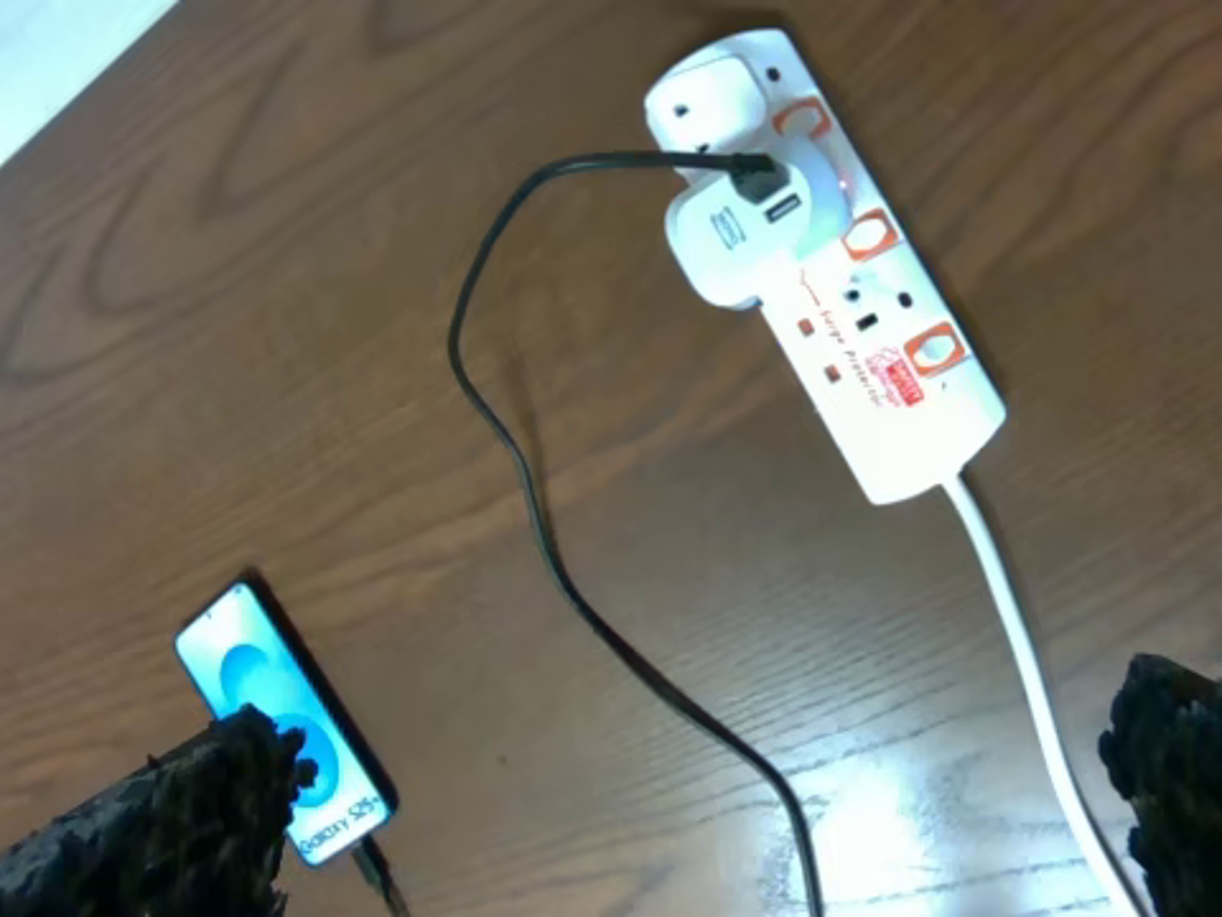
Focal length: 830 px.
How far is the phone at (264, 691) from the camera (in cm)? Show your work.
Real span ~ 15.7 cm
Edges: (211, 605), (358, 840)
Span in pixels = sqrt((358 - 211)**2 + (840 - 605)**2) = 277 px
Distance from the camera = focal length * real span / span in pixels = 830 * 15.7 / 277 = 47.0 cm
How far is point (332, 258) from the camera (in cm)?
43.8
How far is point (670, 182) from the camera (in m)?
0.381
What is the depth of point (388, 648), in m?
0.448
